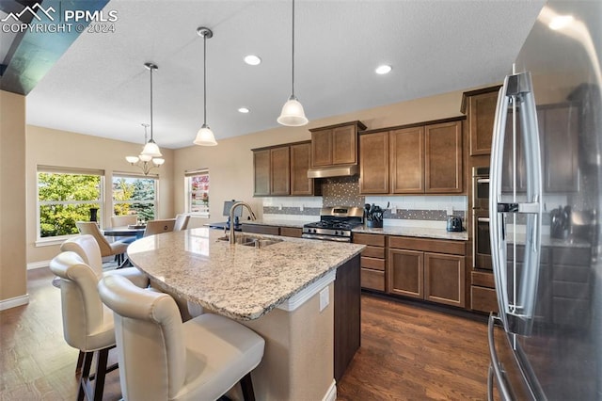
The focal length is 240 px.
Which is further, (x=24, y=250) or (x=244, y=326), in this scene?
(x=24, y=250)

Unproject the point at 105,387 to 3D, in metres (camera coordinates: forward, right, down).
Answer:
(1.68, -1.36, 1.30)

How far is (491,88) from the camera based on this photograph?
8.11 ft

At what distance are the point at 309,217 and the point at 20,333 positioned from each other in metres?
3.78

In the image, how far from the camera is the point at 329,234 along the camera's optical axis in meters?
3.50

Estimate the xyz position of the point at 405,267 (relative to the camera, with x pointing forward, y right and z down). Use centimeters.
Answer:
(298, 129, 83)

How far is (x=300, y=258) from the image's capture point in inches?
61.6

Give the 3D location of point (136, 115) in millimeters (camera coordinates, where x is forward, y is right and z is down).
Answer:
(4062, -2760, -1432)

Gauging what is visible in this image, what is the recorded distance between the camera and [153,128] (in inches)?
187

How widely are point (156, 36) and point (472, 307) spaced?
160 inches

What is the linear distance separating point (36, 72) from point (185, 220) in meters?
2.60

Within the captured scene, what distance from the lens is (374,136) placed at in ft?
11.5

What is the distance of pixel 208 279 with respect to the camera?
1193mm

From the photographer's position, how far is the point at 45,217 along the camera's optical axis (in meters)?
4.73

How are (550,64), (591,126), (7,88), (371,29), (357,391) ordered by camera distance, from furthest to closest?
1. (7,88)
2. (371,29)
3. (357,391)
4. (550,64)
5. (591,126)

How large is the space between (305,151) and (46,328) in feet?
12.7

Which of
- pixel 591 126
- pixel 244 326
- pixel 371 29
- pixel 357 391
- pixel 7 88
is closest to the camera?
pixel 591 126

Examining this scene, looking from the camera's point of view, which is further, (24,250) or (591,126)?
(24,250)

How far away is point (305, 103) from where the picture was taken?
3.64 metres

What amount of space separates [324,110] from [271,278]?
3.38 metres

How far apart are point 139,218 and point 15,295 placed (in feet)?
10.7

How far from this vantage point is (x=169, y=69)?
2656 millimetres

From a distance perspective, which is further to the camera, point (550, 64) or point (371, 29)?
point (371, 29)
